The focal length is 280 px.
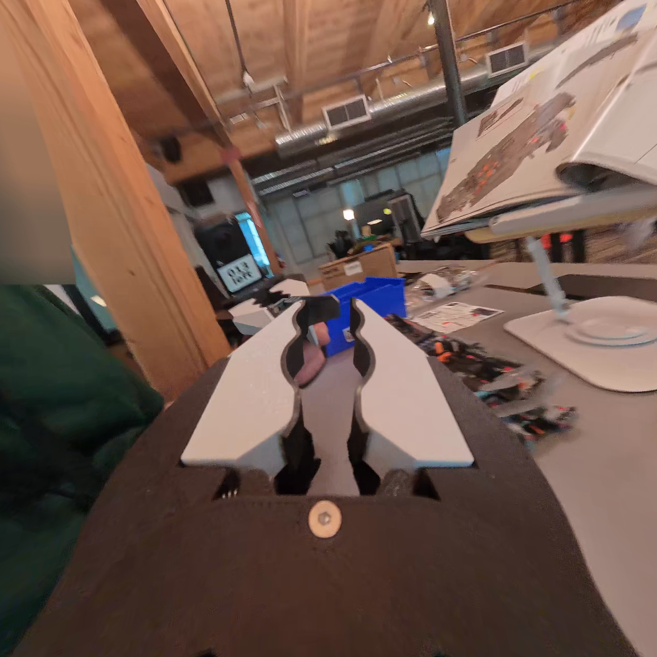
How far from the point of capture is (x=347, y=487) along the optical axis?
269 mm

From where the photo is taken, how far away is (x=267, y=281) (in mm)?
302

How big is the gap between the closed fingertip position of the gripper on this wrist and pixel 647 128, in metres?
0.31

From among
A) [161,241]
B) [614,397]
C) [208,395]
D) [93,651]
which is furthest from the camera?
[161,241]

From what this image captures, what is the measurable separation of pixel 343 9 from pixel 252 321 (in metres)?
4.81

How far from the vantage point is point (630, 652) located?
4.0 cm

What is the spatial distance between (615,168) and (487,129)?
0.28 m

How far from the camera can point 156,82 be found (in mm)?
3271

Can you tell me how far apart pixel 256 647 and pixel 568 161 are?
0.37m

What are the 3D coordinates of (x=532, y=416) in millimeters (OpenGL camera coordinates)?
(193, -84, -261)

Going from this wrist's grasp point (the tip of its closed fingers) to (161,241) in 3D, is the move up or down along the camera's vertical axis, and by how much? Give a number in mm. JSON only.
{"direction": "up", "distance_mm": 196}

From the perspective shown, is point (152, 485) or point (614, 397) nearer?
point (152, 485)

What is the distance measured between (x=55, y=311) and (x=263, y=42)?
4540 mm

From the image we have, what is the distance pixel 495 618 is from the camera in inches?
1.54

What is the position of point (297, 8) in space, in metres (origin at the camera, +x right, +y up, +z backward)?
(-0.287, 2.968, -2.555)

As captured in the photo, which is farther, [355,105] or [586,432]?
[355,105]

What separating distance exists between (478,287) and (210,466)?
2.546 ft

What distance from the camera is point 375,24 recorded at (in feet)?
11.76

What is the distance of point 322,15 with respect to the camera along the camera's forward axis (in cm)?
322.3

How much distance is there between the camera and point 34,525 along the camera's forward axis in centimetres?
18.5

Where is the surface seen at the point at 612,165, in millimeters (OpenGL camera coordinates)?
(233, 134, -226)

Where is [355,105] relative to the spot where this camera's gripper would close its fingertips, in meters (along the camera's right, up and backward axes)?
(0.411, 3.349, -4.013)

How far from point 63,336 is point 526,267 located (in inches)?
36.69

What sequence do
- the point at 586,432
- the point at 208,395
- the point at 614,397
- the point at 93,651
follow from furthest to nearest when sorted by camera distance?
the point at 614,397 → the point at 586,432 → the point at 208,395 → the point at 93,651

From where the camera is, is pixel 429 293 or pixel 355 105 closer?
pixel 429 293

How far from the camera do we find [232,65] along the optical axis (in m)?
3.46

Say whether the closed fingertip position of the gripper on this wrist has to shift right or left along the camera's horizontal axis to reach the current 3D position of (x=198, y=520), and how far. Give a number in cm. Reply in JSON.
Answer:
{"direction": "left", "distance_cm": 2.3}
